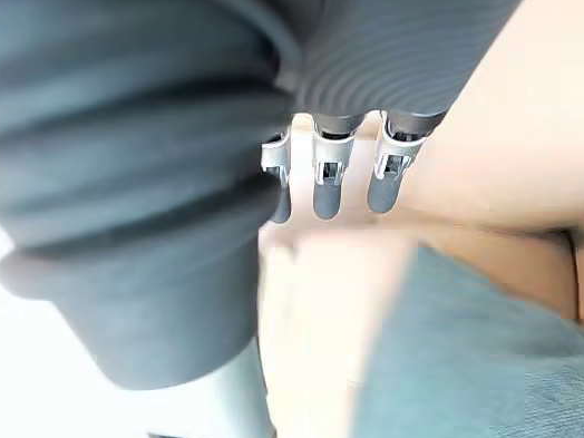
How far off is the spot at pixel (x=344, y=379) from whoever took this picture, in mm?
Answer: 411 mm.
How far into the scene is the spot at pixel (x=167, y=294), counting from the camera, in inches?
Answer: 2.5 in.
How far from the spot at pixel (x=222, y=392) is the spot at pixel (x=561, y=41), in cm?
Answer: 26.1 cm.
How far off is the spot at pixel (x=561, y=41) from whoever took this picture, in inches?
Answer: 7.9 in.
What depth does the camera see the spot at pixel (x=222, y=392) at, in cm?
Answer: 8.7 cm.
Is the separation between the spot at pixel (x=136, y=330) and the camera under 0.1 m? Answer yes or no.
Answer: Yes.
